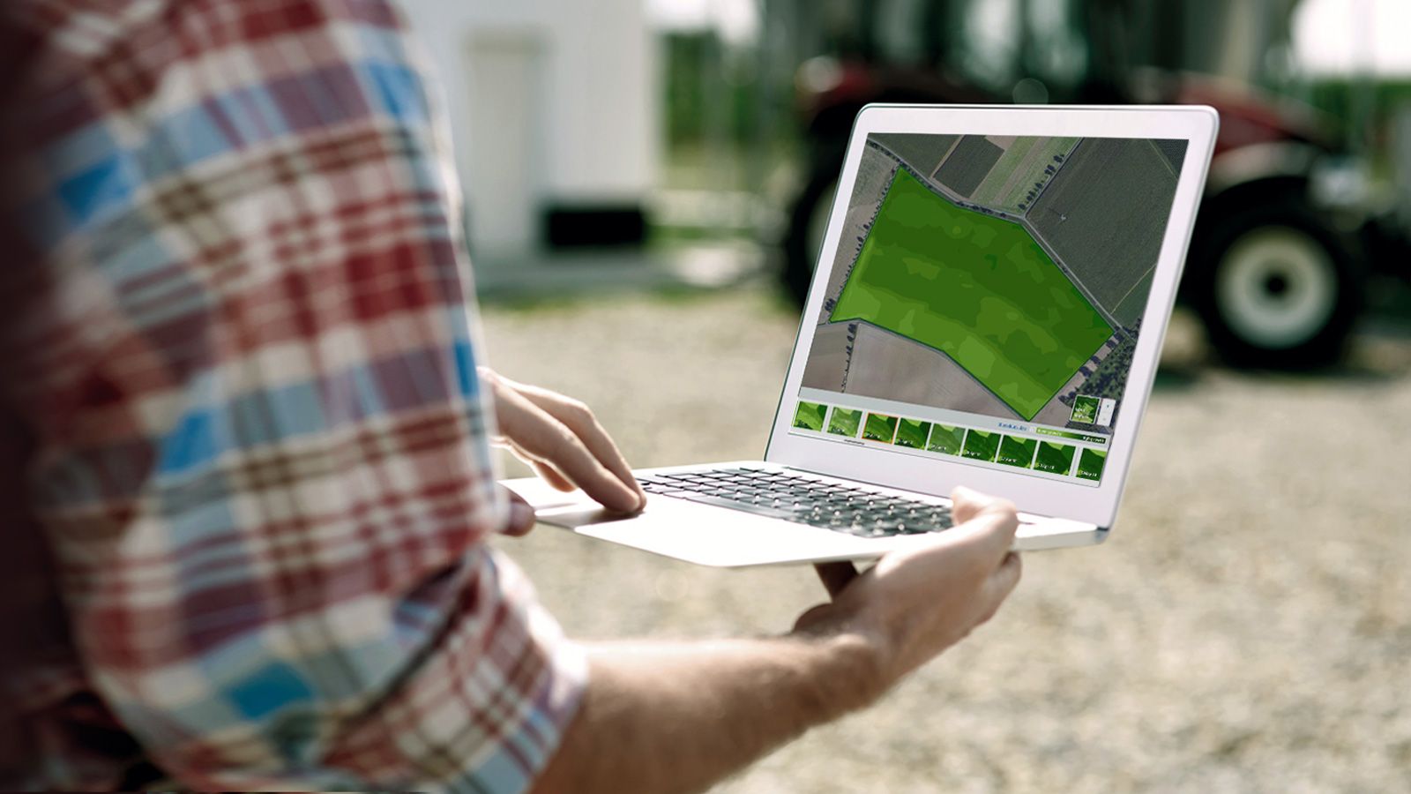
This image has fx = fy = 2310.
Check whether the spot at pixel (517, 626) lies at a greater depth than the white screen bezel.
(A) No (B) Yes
(A)
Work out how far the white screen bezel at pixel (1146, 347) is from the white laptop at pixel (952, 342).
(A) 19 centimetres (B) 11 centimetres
(B)
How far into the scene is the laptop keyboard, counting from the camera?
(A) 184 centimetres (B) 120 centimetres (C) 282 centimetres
(B)
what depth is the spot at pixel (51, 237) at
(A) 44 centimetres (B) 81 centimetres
(B)
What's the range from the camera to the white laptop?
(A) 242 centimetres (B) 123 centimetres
(B)
